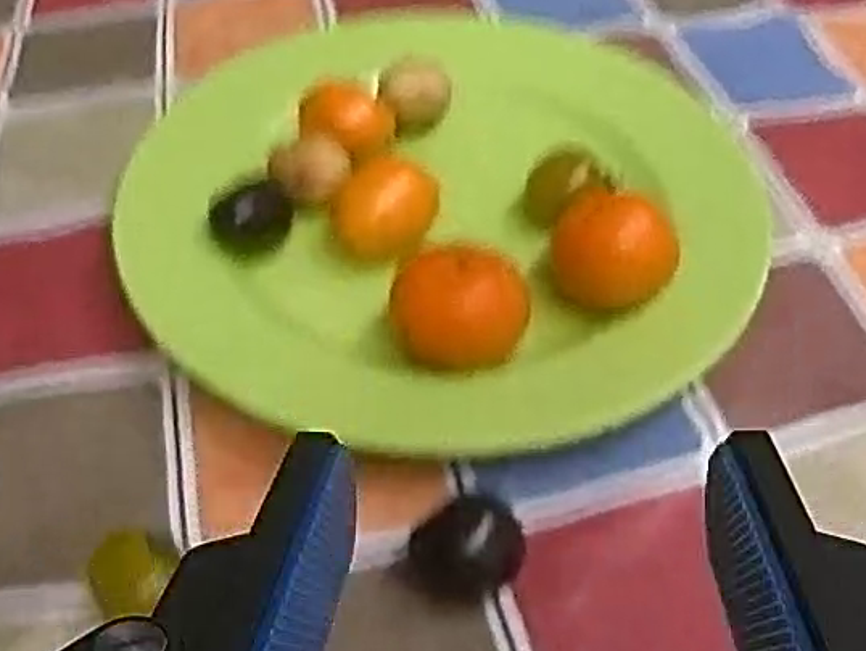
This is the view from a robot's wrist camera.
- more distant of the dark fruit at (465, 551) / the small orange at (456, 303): The small orange
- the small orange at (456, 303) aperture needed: 40 mm
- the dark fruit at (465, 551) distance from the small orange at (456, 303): 71 mm
